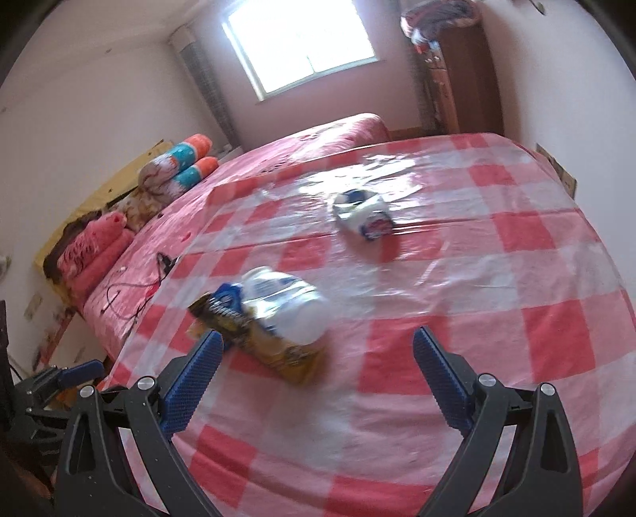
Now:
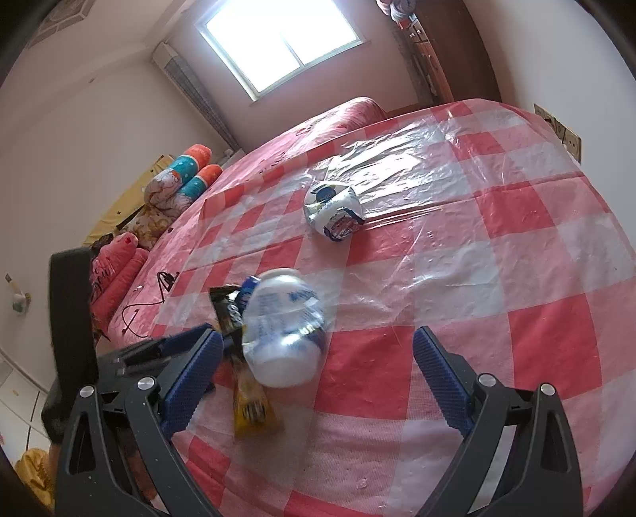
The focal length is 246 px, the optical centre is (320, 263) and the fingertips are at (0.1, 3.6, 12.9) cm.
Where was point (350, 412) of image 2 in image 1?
[394, 390]
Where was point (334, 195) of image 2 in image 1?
[365, 199]
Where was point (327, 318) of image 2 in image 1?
[365, 308]
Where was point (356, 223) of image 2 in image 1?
[389, 226]
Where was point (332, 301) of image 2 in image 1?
[369, 292]
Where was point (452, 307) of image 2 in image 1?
[479, 302]
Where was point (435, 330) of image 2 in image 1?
[466, 320]
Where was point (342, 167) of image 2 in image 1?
[367, 176]
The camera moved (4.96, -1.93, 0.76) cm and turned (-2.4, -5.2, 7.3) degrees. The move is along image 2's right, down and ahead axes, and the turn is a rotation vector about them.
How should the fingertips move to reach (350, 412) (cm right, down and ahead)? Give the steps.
Match in image 1: (394, 390)
Lens distortion: too large to triangulate
Estimated depth: about 11.9 cm
Right of the camera: about 1.7 cm
Down from the camera: about 8.4 cm
From the fingertips = (right, down, depth) - fingertips = (1.7, 8.4, 11.9) - (0.1, 3.6, 12.9) = (1.6, 4.8, -1.0) cm
Would the fingertips close on that exact spot? no
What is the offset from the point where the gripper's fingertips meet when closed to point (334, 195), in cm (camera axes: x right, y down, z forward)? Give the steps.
Match in image 1: (365, 199)
Lens distortion: small
Corrected for the turn = (365, 199) rotated by (2.4, 5.2, -7.3) degrees = (380, 180)
Disparity in x = 380 - 334 = 46 px
Pixels from centre = 380 - 320 = 60 px
Depth = (focal length * move right - pixels from centre * move ahead) / disparity = (246 * 4.96 - 60 * 0.76) / 46 = (1220.16 - 45.6) / 46 = 1174.56 / 46 = 25.5 cm
Right of the camera: about 1.5 cm
Down from the camera: about -7.2 cm
From the fingertips = (right, down, depth) - fingertips = (1.5, -7.2, 25.5) - (0.1, 3.6, 12.9) = (1.4, -10.8, 12.6) cm
Would the fingertips close on that exact spot? no
